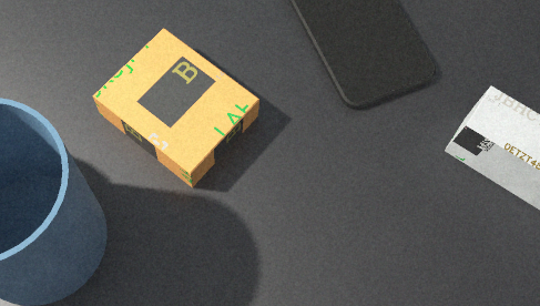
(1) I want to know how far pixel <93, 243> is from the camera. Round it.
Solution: 15 inches
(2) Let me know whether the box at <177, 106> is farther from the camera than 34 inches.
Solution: nope
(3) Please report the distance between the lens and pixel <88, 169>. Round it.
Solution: 17 inches
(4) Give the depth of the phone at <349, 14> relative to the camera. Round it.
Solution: 19 inches
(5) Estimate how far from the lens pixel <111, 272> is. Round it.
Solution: 16 inches
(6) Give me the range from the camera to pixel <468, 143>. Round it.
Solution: 17 inches
